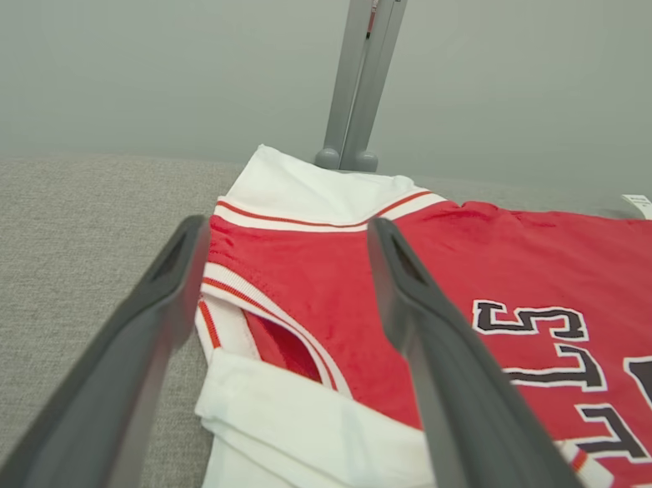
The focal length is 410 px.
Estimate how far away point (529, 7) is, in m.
0.539
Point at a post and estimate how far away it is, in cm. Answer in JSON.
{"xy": [358, 43], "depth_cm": 56.7}
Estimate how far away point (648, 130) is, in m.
0.643
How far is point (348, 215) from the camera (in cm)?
27.5
